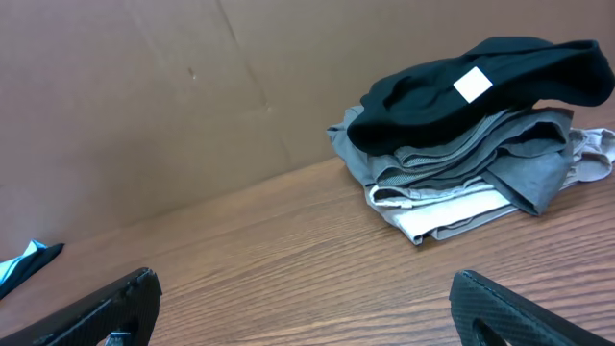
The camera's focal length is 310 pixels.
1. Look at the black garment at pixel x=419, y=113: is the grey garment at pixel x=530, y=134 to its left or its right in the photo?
right
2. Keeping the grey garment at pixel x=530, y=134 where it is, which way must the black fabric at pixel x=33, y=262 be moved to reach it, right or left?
right
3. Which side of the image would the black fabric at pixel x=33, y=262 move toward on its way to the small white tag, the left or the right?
right
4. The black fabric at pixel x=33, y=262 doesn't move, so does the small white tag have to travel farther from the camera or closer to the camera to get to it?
farther
